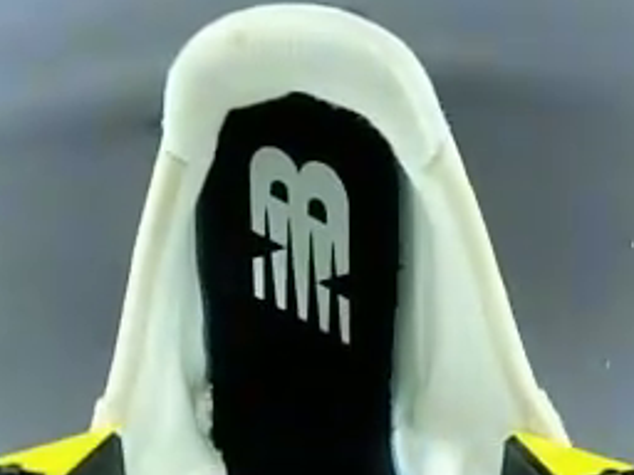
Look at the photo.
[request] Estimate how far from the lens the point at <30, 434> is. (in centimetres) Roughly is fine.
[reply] 19 cm
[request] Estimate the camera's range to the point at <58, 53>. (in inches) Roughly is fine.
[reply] 8 in
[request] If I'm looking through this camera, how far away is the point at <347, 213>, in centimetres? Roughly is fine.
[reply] 15 cm
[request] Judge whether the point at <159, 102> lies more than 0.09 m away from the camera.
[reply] yes
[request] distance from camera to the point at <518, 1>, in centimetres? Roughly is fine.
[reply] 19 cm
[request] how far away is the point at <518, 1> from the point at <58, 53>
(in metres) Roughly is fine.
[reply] 0.19 m
